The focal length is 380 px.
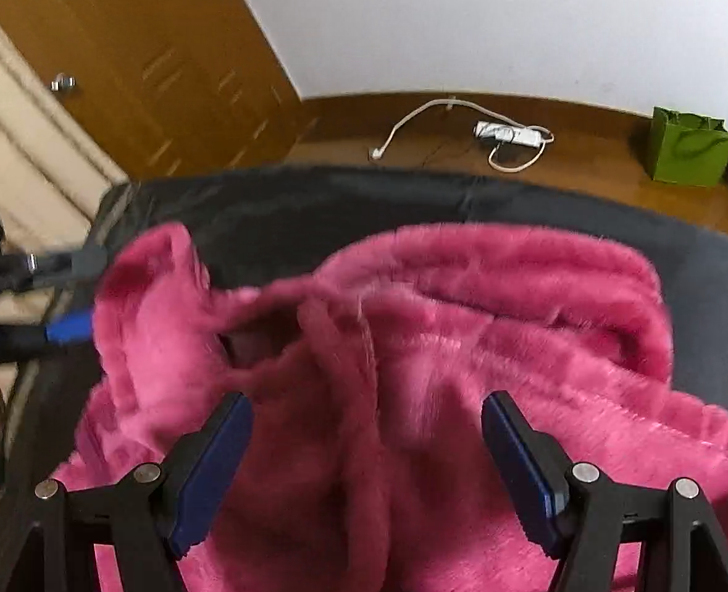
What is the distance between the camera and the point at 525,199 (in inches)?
10.10

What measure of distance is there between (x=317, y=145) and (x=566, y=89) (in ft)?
3.289

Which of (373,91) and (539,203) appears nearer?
(539,203)

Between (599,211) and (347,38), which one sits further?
(347,38)

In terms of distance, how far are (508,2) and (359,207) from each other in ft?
3.415

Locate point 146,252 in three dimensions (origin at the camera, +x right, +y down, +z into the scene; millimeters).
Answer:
(-134, -26, 207)

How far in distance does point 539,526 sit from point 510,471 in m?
0.021

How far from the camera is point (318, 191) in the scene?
33.6 cm

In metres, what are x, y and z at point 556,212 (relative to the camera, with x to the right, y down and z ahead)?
(0.136, -0.059, 0.242)

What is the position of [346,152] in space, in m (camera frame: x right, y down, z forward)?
(-0.068, -0.556, 1.418)

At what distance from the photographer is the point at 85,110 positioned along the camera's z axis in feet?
2.417

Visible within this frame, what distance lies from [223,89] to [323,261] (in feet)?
3.872

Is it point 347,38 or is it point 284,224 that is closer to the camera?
point 284,224

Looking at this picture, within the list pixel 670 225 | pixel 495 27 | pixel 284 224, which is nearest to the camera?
pixel 670 225

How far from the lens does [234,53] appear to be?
1111 mm

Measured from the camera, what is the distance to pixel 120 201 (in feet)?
1.640

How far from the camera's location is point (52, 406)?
0.343 m

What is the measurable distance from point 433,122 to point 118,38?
1.152 metres

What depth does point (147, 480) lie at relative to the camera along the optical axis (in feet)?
0.217

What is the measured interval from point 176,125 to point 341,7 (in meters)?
0.678

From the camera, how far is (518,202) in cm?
25.7

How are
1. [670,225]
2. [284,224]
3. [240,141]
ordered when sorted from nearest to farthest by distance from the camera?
[670,225], [284,224], [240,141]

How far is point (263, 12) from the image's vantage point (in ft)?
3.620
